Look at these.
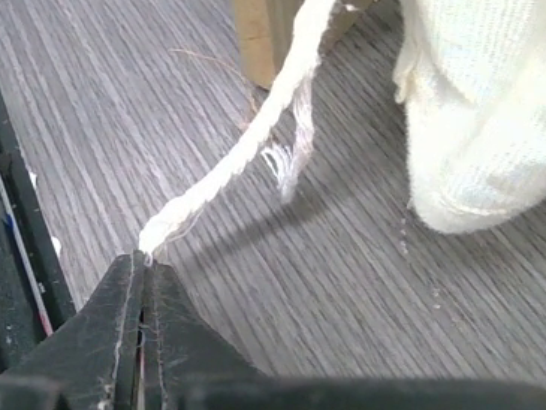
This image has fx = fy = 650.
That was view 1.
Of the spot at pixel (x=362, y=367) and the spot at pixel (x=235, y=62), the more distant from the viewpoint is the spot at pixel (x=235, y=62).
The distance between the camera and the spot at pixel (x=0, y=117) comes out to 21.4cm.
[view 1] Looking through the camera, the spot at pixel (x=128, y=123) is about 20.3cm away.
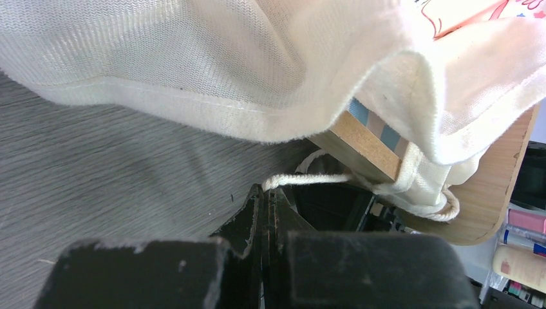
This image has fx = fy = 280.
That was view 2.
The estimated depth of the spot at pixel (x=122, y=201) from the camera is 19.3cm.
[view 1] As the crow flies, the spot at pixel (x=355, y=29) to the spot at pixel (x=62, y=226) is 11.1cm.
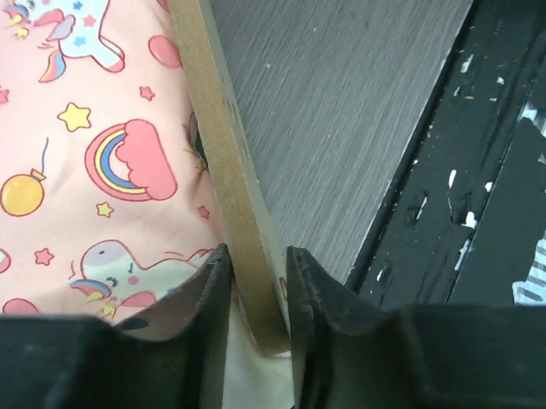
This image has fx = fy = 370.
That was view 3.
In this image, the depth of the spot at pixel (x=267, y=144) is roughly 29.2cm.
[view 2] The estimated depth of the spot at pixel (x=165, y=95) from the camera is 8.5cm.
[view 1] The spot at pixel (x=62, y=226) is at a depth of 18.5cm.
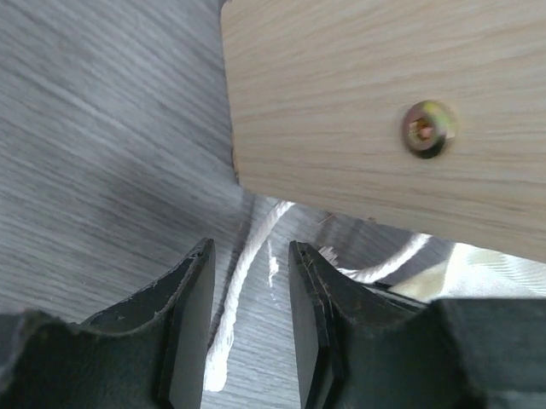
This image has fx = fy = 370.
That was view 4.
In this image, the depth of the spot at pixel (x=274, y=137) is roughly 12.9cm.
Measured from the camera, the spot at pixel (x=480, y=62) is 6.6cm away.
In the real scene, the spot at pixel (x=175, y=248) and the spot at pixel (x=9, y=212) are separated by 6.0cm, point to point.
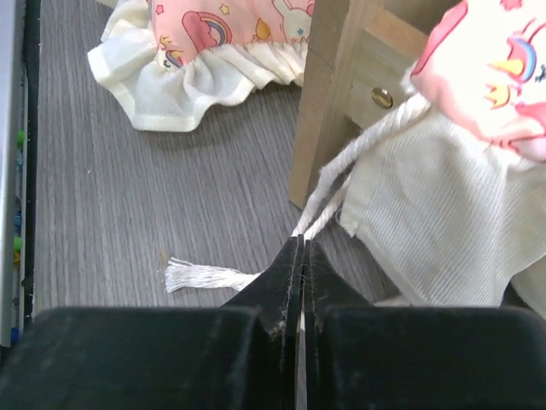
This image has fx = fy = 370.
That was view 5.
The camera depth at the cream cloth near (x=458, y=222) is 11.2cm.
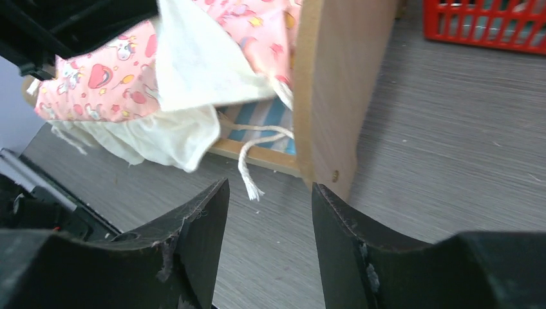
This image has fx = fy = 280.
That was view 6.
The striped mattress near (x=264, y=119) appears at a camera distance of 31.8cm.
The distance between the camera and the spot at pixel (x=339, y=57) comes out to 18.9cm.
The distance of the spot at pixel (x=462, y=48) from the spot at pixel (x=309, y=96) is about 33.0cm.
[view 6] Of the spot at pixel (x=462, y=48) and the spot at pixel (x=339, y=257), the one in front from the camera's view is the spot at pixel (x=339, y=257).
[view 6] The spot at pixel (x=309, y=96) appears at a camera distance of 16.2cm.
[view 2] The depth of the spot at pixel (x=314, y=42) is 7.3cm.
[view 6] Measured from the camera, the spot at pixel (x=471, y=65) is 35.6cm away.
